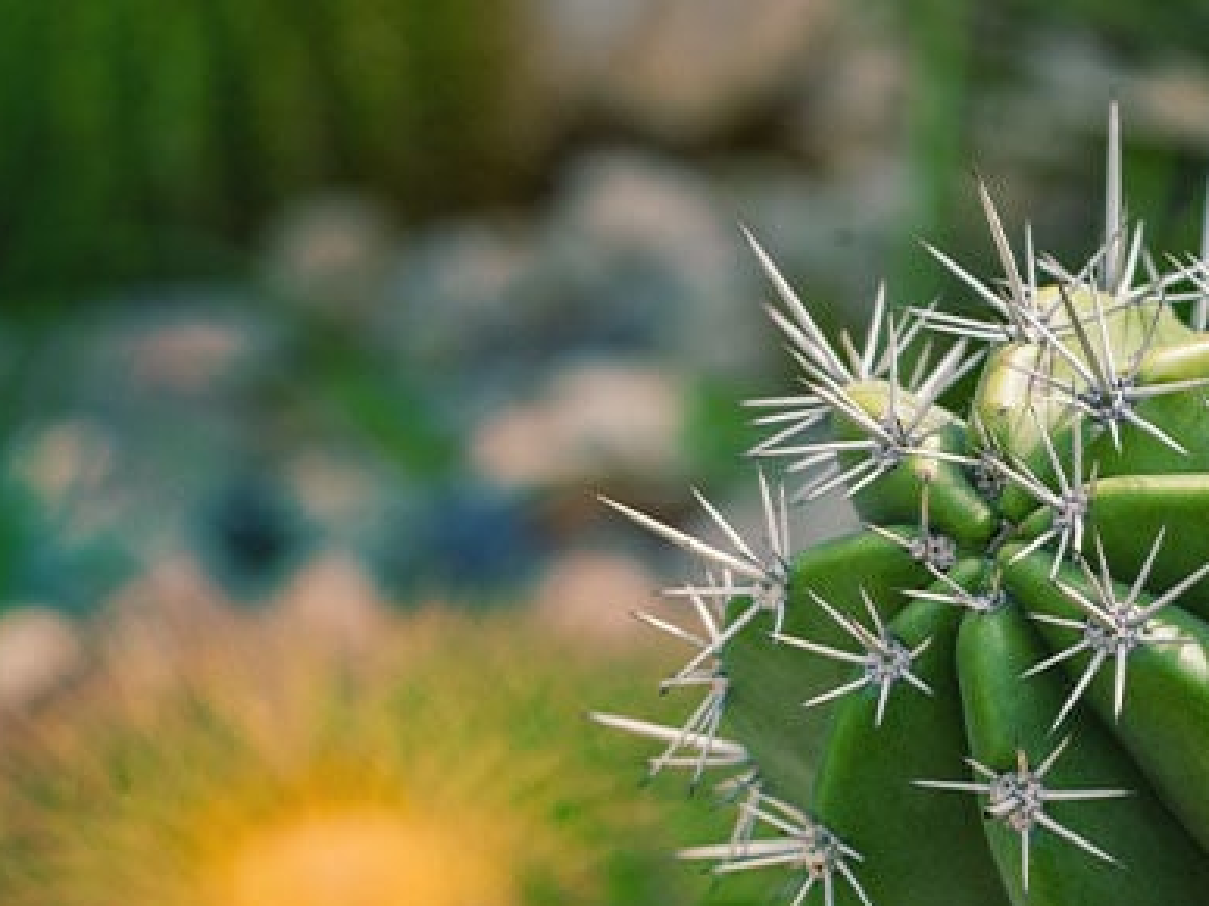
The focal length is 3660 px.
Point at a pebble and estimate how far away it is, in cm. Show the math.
Location: (588, 432)
Edge pixels: (473, 457), (685, 410)
Apparent size = sqrt((685 - 473)**2 + (457 - 410)**2) = 217 px
Actual size ~ 6.5 cm
Distance = focal length * actual size / apparent size = 3660 * 6.5 / 217 = 109.6 cm
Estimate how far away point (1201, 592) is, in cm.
59.3
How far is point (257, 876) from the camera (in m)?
0.739
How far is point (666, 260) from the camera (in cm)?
117.9
